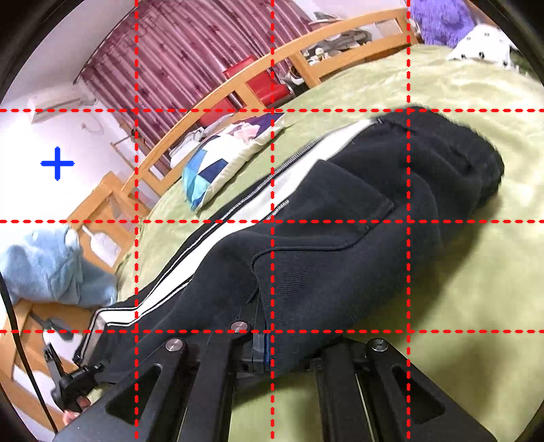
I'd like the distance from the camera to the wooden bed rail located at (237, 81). I'd say 69.9 cm.
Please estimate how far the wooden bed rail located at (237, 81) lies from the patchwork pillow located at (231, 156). approx 48.7 cm
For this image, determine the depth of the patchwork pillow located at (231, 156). I'd say 49.2 cm.
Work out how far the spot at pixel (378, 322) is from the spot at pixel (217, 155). roughly 50.0 cm
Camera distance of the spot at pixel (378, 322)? 12.8 cm or so.
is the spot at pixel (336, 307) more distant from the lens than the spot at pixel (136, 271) No.
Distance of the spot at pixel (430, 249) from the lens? It's 7.8 cm away.
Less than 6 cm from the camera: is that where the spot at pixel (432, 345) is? No.
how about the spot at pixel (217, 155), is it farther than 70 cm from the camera No.
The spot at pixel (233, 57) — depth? 151.7 cm from the camera.
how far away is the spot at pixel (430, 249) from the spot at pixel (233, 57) Around 230.6 cm.
